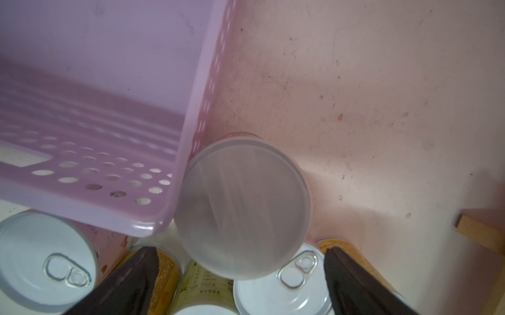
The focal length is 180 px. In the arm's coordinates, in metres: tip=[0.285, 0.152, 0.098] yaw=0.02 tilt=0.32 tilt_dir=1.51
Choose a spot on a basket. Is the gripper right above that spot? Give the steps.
Basket: at (109, 71)
Going straight down, the gripper lands at: (243, 196)
Offset right in the image ≈ -0.124 m
Offset up in the image ≈ 0.112 m
Image right, in the arm's axes = (cos(yaw), sin(yaw)) = (cos(0.02), sin(0.02)) = (1.000, 0.020)
Image up, in the arm's axes = (-sin(yaw), cos(yaw)) = (-0.020, 1.000)
Move = offset right × image right + offset up × image up = -0.124 × (1.000, 0.020) + 0.112 × (-0.020, 1.000) = (-0.126, 0.110) m
Goal = tip + move = (0.285, 0.152) + (-0.126, 0.110) = (0.159, 0.262) m
Distance to move = √((-0.126)² + 0.110²) = 0.167 m
Lined up (within 0.02 m)? 0.167 ≥ 0.02, so no
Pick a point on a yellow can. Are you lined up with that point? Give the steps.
Yellow can: at (169, 269)
Going straight down, the gripper lands at: (243, 196)
Offset right in the image ≈ -0.075 m
Offset up in the image ≈ -0.068 m
Image right, in the arm's axes = (cos(yaw), sin(yaw)) = (cos(0.02), sin(0.02)) = (1.000, 0.020)
Image up, in the arm's axes = (-sin(yaw), cos(yaw)) = (-0.020, 1.000)
Move = offset right × image right + offset up × image up = -0.075 × (1.000, 0.020) + (-0.068) × (-0.020, 1.000) = (-0.074, -0.070) m
Goal = tip + move = (0.285, 0.152) + (-0.074, -0.070) = (0.211, 0.082) m
Distance to move = √((-0.074)² + (-0.070)²) = 0.102 m
Lined up (within 0.02 m)? 0.102 ≥ 0.02, so no
